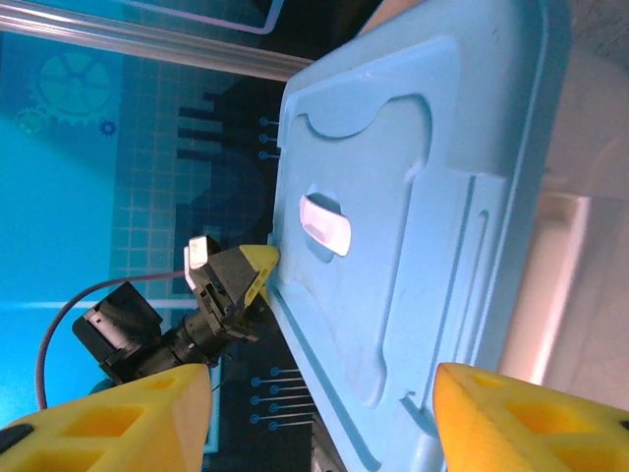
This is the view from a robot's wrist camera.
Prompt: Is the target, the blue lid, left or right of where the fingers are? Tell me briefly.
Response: Right, that's it.

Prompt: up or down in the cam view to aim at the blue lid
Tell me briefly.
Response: Direction: up.

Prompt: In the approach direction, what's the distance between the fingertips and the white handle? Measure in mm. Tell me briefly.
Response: Close to 173 mm.

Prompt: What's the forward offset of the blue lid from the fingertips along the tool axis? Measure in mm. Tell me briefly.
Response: Roughly 103 mm ahead of the tips.

